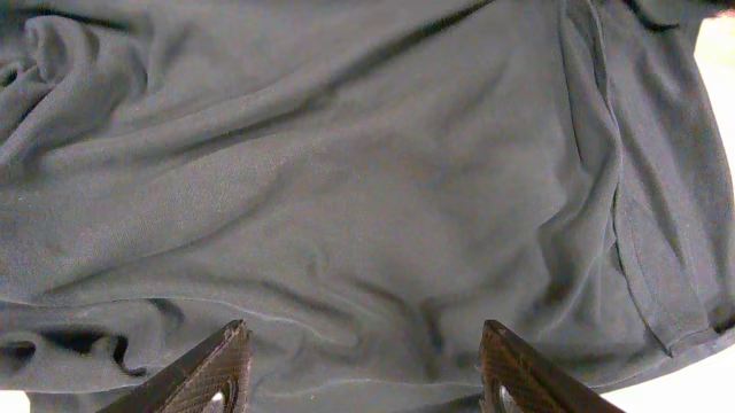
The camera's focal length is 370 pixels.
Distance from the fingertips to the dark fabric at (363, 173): 17.0 cm.
